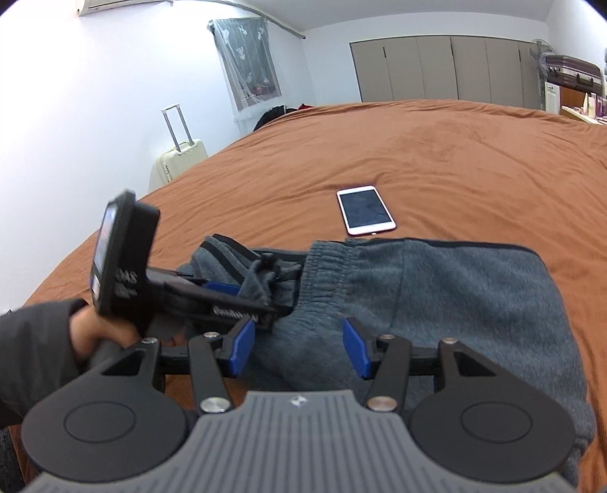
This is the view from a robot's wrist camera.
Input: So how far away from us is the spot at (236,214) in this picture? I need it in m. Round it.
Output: 0.54 m
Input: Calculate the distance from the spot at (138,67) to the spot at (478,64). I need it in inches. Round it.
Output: 128 in
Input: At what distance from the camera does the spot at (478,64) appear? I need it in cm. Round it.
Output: 208 cm
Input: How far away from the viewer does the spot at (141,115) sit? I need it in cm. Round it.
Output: 157 cm
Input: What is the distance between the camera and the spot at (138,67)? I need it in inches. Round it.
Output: 56 in
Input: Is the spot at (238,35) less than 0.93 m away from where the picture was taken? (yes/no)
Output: no
